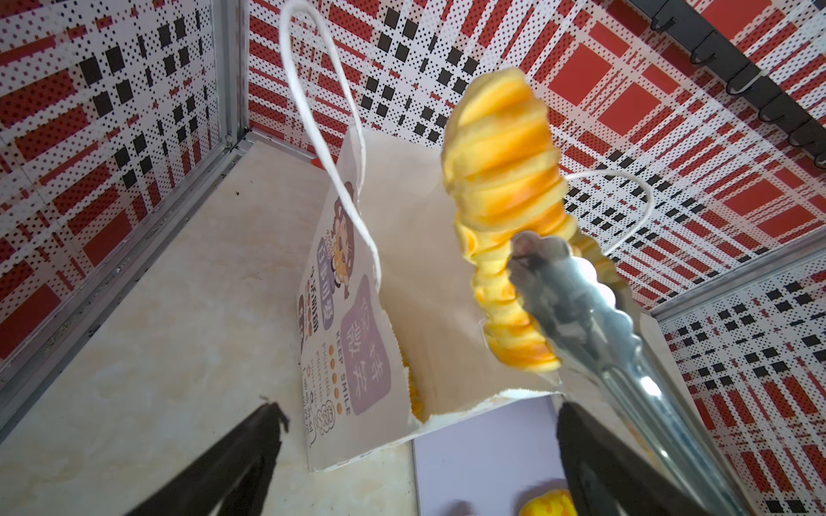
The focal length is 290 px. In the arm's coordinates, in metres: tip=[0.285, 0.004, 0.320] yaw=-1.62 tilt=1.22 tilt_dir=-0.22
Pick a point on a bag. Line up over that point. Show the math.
Bag: at (362, 327)
Spot straight below the gripper: (294, 494)
Offset right in the image ≈ -0.003 m
Offset up in the image ≈ 0.067 m
Image right, in the arm's axes = (cos(yaw), sin(yaw)) = (cos(-1.62), sin(-1.62)) = (-0.049, -0.999)
Image up, in the arm's axes = (-sin(yaw), cos(yaw)) = (0.999, -0.049)
Move = offset right · image right + offset up · image up = -0.003 · (-0.049, -0.999) + 0.067 · (0.999, -0.049) = (0.067, 0.000) m
Target = tip + move = (0.285, 0.004) + (0.067, 0.000) = (0.352, 0.004) m
Length of the move = √(0.067² + 0.000²) = 0.067 m
Lined up to begin with (within 0.02 m)? 0.067 ≥ 0.02, so no
